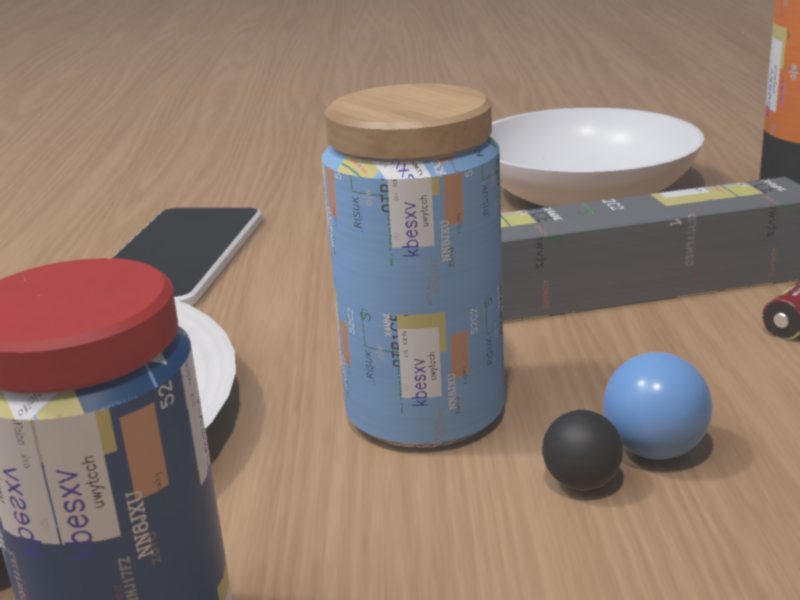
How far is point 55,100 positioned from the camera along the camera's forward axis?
108.4 cm

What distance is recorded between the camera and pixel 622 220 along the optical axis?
1.755 feet

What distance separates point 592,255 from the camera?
1.749 ft

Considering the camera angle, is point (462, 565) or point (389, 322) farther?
point (389, 322)

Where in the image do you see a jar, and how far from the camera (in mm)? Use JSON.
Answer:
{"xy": [416, 260], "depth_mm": 393}

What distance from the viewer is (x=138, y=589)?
0.944 ft

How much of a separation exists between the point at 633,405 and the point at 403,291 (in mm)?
99

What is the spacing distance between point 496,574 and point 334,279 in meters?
0.137

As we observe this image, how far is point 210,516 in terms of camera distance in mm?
306

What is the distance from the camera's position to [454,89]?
16.44 inches

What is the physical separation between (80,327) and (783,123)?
53.6cm

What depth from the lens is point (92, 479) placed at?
0.270 meters

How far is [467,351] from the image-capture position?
415 millimetres

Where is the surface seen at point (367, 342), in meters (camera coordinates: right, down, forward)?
(-0.013, 0.017, 0.416)

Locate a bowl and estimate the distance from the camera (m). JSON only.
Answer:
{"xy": [592, 150], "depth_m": 0.759}

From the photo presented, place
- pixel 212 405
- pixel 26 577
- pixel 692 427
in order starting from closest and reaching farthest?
pixel 26 577
pixel 692 427
pixel 212 405

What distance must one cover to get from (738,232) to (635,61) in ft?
1.935

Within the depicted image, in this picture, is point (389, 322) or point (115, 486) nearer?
point (115, 486)

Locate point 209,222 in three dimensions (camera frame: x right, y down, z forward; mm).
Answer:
(-127, -52, 684)
